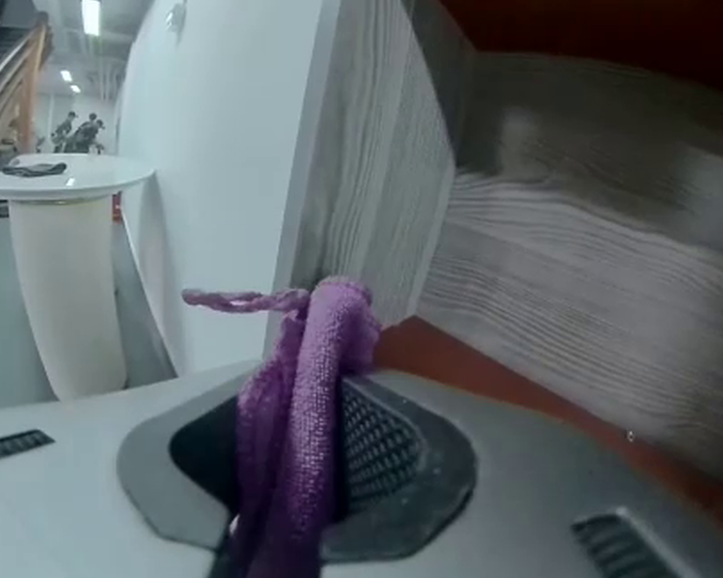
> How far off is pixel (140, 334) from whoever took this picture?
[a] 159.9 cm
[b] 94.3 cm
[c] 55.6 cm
[b]
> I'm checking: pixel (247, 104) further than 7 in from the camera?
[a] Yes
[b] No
[a]
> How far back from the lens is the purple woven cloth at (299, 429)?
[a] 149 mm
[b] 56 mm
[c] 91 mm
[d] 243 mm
[c]
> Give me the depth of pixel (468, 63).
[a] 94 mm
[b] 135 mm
[b]
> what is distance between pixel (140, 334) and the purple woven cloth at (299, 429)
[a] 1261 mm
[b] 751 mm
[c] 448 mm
[a]
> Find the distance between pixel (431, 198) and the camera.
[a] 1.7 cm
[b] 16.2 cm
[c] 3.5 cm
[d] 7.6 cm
[b]
